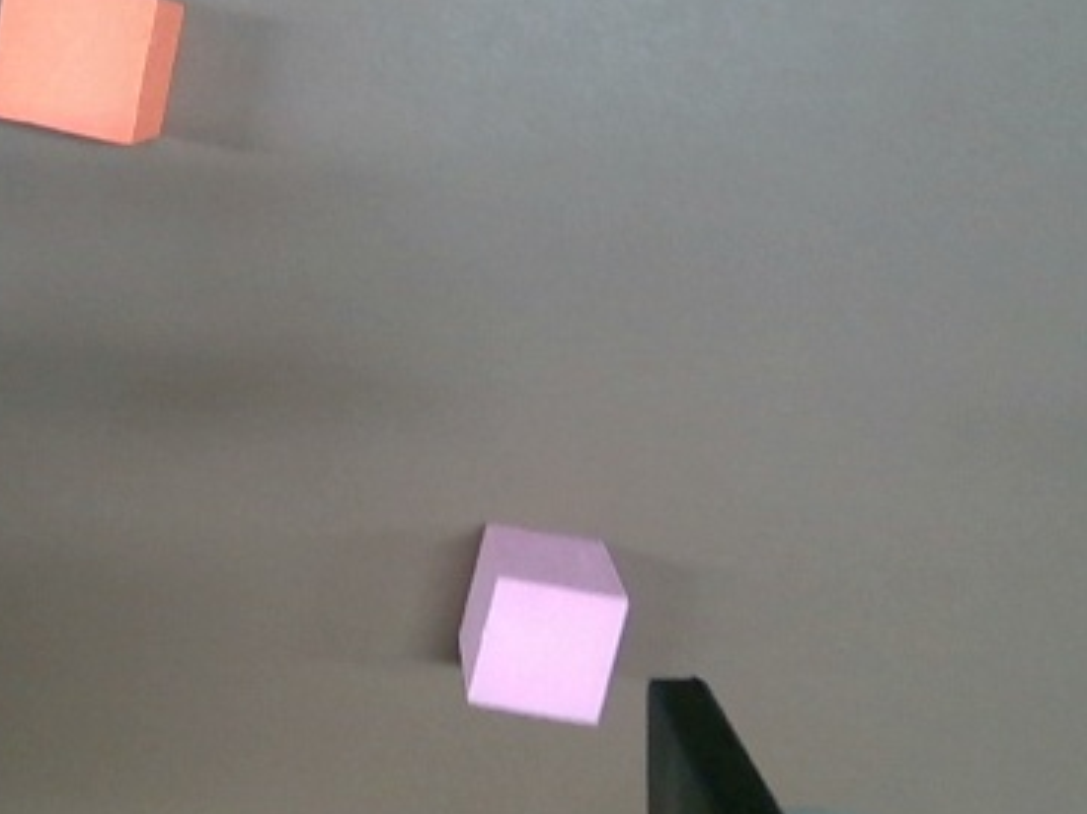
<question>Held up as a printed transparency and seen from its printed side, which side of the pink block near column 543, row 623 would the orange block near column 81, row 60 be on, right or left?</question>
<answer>Left.</answer>
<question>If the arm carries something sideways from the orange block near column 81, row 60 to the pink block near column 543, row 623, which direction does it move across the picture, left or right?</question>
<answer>Right.</answer>
